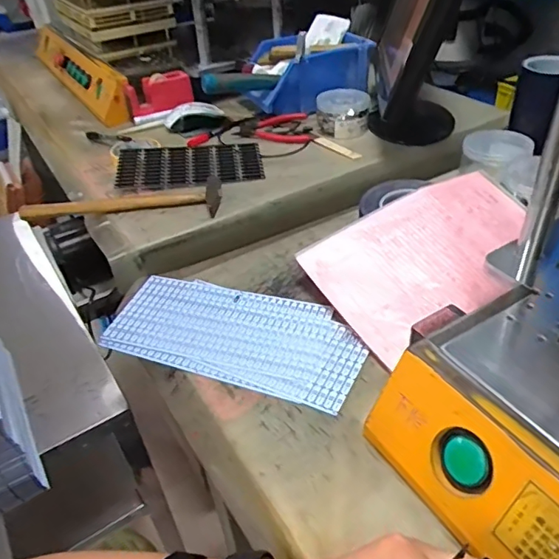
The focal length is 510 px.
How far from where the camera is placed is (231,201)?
0.782m

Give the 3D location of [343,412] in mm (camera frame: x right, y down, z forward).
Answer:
(59, 124, 477)

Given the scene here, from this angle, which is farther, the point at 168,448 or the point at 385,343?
the point at 168,448

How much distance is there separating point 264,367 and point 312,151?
502 mm

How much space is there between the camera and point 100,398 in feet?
2.082

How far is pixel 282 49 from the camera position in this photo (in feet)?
3.430

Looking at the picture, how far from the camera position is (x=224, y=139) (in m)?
0.964

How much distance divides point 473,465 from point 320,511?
12.6 centimetres

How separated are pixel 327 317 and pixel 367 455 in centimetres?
17.6

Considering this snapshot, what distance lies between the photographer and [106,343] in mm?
563

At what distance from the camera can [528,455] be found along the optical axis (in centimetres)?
34.3

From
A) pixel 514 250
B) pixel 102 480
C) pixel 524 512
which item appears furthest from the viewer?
pixel 102 480

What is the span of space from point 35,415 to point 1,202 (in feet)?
5.349

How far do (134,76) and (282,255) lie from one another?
63.6 centimetres

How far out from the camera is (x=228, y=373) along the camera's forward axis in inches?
20.38

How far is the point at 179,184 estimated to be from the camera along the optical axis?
0.846 metres

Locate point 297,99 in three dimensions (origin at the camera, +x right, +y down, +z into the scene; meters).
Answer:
(0.037, -0.359, 1.018)

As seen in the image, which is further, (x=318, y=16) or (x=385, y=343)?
(x=318, y=16)

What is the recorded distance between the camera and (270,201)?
79.6 centimetres

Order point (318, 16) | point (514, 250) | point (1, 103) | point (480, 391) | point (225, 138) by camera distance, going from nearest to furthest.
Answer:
point (480, 391)
point (514, 250)
point (225, 138)
point (318, 16)
point (1, 103)

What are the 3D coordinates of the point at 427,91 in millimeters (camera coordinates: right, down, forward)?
(271, -343, 930)

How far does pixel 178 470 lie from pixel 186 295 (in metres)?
0.831
